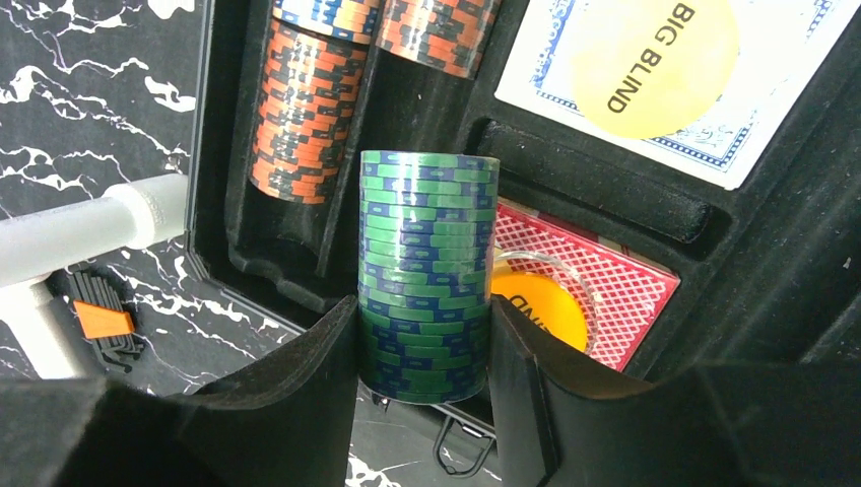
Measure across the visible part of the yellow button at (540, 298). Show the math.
Actual size ≈ 3.9 cm
Edge pixels: (504, 272), (587, 333)
Size in pixels = √((587 - 504)² + (333 - 272)²) = 103 px
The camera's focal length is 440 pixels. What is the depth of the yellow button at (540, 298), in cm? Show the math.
Depth = focal length × actual size / size in pixels = 440 × 3.9 / 103 = 16.7 cm
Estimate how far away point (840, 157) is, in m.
0.151
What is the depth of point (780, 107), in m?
0.138
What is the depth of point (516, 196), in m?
0.180
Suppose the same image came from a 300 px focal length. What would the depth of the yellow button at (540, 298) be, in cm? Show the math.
Depth = focal length × actual size / size in pixels = 300 × 3.9 / 103 = 11.4 cm
